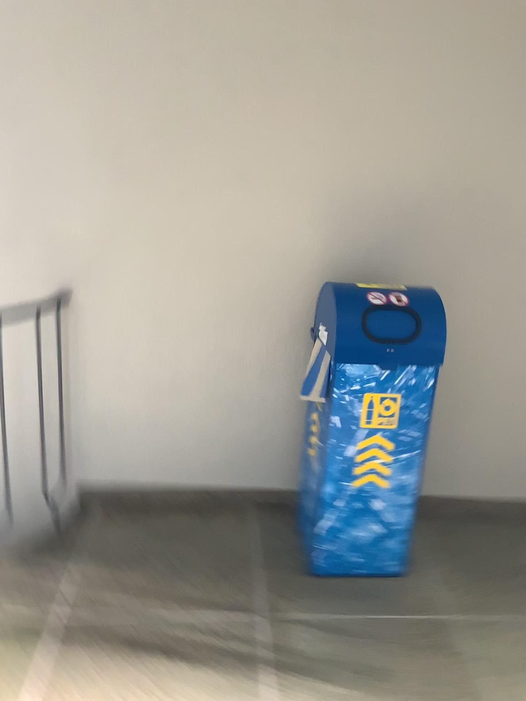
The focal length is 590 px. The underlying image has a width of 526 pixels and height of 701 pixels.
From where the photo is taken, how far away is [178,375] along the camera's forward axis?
2461mm

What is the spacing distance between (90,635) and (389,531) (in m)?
1.09

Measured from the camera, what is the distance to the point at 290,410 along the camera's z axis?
8.36 feet

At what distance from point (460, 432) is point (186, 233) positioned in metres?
1.48

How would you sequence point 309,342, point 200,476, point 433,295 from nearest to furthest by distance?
point 433,295, point 309,342, point 200,476

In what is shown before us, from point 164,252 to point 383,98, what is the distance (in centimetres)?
102

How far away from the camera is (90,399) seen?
8.07 feet

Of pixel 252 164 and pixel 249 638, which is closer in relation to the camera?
pixel 249 638

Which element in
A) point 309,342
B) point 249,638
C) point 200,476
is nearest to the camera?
point 249,638

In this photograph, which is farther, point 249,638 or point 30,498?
point 30,498

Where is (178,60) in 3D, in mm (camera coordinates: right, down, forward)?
(-311, -1040, 2115)

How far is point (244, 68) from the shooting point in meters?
2.14

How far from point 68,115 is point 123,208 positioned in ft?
1.23

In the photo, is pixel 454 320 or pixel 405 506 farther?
pixel 454 320

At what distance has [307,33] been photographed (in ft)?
6.95

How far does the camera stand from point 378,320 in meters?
1.95

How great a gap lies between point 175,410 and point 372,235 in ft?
3.60

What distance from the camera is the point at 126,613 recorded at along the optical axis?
1969 mm

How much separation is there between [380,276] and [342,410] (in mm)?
682

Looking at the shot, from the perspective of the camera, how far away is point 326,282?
2.35 m

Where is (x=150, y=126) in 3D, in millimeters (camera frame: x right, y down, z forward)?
(-420, -825, 2172)

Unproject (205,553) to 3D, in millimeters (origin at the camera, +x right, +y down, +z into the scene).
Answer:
(-231, 806, 2307)

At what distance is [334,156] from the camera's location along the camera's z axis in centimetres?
225
